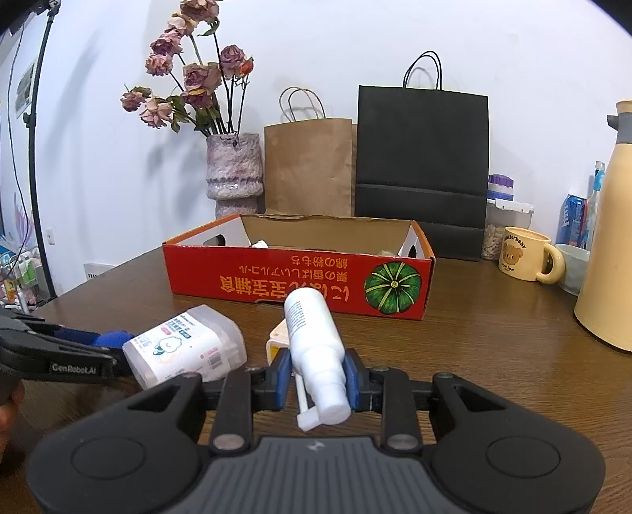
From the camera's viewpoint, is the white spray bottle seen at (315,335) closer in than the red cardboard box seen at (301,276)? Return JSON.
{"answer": true}
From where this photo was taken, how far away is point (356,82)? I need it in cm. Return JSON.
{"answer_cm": 58.6}
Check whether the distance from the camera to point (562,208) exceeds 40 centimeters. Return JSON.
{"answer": true}
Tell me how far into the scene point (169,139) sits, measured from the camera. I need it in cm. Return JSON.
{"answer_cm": 75.7}
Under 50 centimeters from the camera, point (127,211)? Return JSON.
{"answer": false}
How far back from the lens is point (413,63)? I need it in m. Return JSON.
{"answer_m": 0.525}
